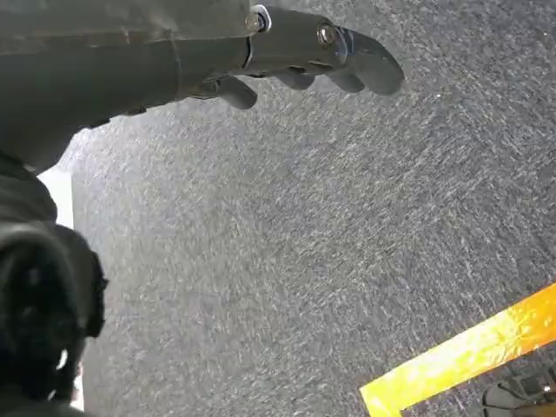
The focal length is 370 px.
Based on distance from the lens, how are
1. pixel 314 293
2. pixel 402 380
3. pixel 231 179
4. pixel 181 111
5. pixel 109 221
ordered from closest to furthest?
pixel 402 380 → pixel 314 293 → pixel 231 179 → pixel 181 111 → pixel 109 221

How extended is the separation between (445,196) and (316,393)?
39.4 cm

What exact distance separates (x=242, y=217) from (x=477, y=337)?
517 mm

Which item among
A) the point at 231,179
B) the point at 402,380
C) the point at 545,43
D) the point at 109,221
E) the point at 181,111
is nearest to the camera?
the point at 545,43

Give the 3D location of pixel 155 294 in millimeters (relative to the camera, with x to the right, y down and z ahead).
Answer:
(-345, 243, 1089)

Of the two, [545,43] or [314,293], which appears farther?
[314,293]

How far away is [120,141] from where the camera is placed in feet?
4.581

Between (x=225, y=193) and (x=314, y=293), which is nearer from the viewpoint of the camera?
(x=314, y=293)

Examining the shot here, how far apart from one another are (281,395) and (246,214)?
36.5 centimetres

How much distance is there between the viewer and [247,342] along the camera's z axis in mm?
773

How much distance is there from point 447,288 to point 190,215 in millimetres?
681

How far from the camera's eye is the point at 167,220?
1076 millimetres

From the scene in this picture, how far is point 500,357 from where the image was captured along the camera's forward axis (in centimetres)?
41.9

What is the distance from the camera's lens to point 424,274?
1.646 feet

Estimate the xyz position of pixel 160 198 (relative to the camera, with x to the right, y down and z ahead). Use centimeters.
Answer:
(-33.8, -2.9, 111.6)

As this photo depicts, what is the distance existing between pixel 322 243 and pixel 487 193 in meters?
0.283

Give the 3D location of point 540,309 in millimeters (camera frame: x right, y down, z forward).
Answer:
(299, 116, 393)

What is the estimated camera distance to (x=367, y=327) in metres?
0.565

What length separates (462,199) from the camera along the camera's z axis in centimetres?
47.1

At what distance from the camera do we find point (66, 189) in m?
1.785

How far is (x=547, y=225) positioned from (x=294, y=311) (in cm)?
43.5

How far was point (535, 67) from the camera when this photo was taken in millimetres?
419
